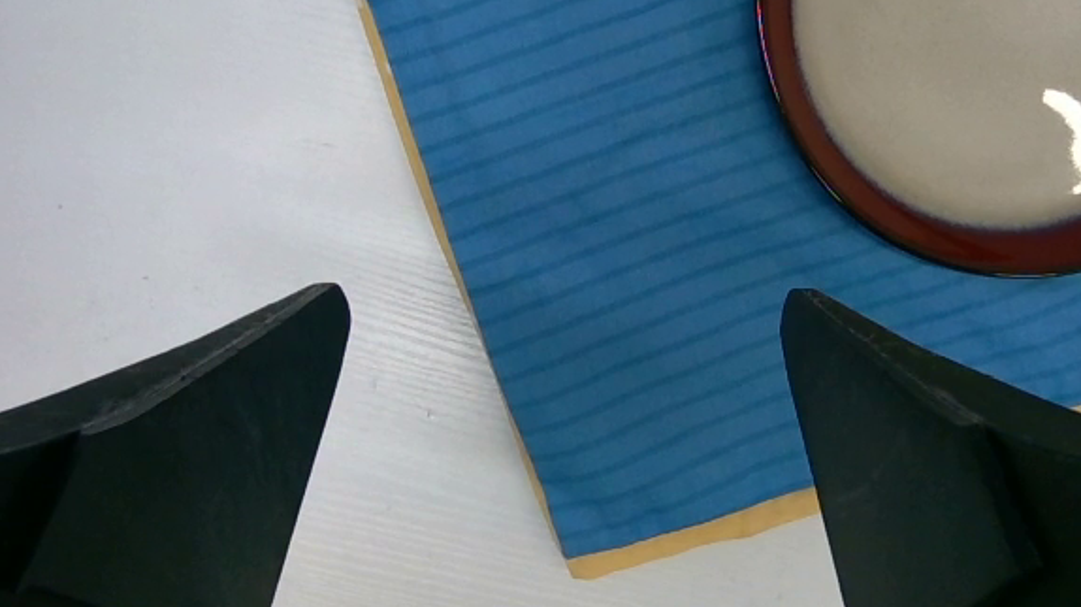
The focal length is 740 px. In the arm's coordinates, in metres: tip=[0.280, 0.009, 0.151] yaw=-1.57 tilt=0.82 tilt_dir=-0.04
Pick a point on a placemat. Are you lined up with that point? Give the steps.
Placemat: at (564, 131)
Spot straight below the gripper: (565, 238)
Gap right in the image ≈ 0.000 m
Gap up in the image ≈ 0.041 m
Image right, in the arm's axes = (cos(yaw), sin(yaw)) = (cos(-1.57), sin(-1.57)) = (0.001, -1.000)
Image up, in the arm's axes = (-sin(yaw), cos(yaw)) = (1.000, 0.001)
Move = gap right · image right + gap up · image up = 0.000 · (0.001, -1.000) + 0.041 · (1.000, 0.001) = (0.041, 0.000) m
New position = tip + move = (0.280, 0.009) + (0.041, 0.000) = (0.321, 0.009) m
Length of the move = √(0.041² + 0.000²) = 0.041 m
Lined up (within 0.02 m)? 0.041 ≥ 0.02, so no
